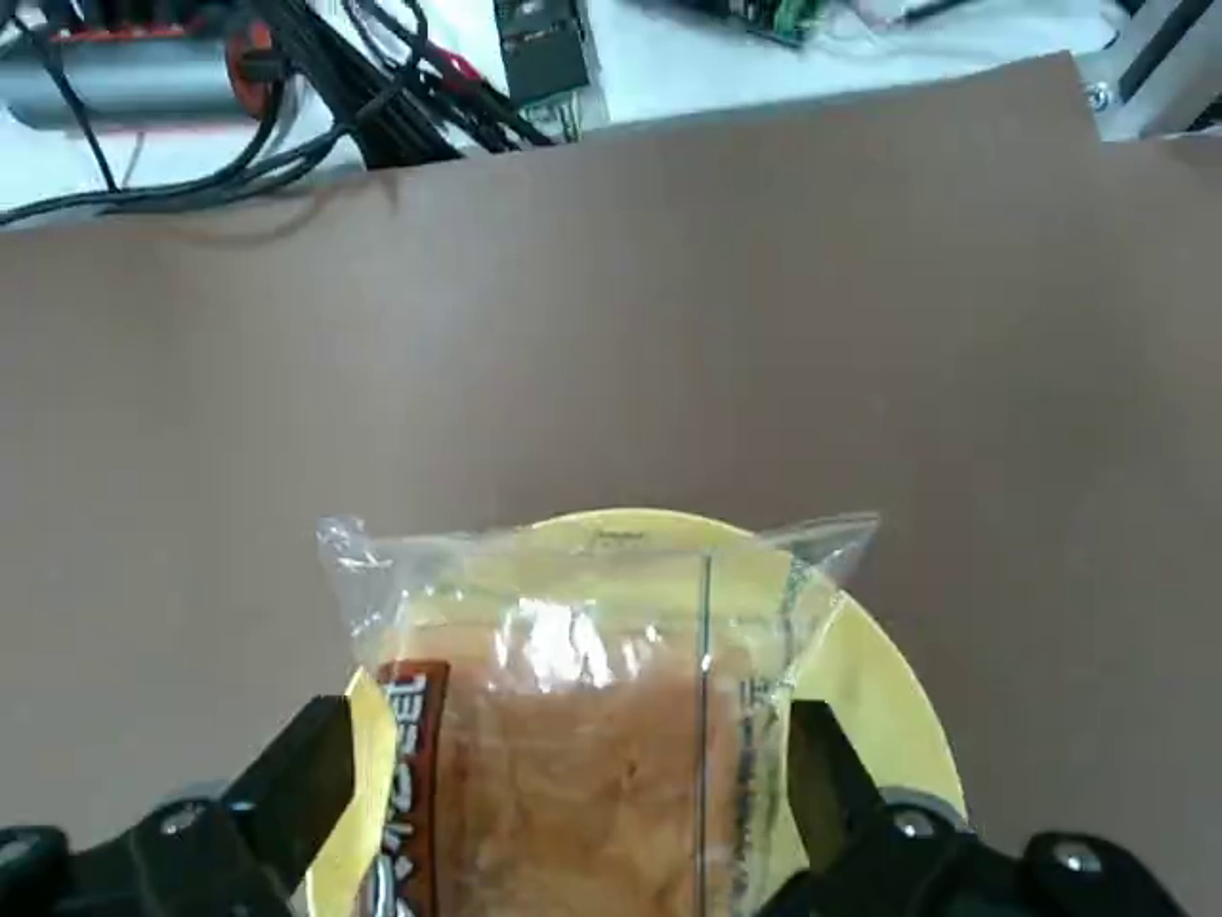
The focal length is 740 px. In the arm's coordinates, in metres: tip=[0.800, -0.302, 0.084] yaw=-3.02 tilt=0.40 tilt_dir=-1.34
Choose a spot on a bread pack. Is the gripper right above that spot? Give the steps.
Bread pack: pixel (571, 746)
Going straight down, the gripper lands at: (575, 709)
Error right in the image ~ 0.000 m
Error up in the image ~ -0.007 m
Image right, in the arm's axes = (cos(yaw), sin(yaw)) = (cos(-3.02), sin(-3.02)) = (-0.993, -0.121)
Image up, in the arm's axes = (-sin(yaw), cos(yaw)) = (0.121, -0.993)
Move = error right * image right + error up * image up = 0.000 * (-0.993, -0.121) + (-0.007) * (0.121, -0.993) = (-0.001, 0.007) m
Target = tip + move = (0.800, -0.302) + (-0.001, 0.007) = (0.799, -0.295) m
Length of the move = sqrt((-0.001)**2 + 0.007**2) = 0.007 m
Lined up (within 0.02 m)? 0.007 < 0.02, so yes
